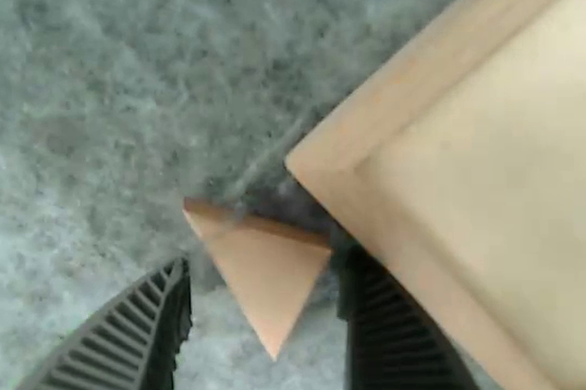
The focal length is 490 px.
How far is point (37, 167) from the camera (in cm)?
11.0
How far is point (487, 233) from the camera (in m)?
0.118
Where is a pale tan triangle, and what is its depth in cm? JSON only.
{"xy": [259, 255], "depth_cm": 11.7}
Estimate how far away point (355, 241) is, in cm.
11.9
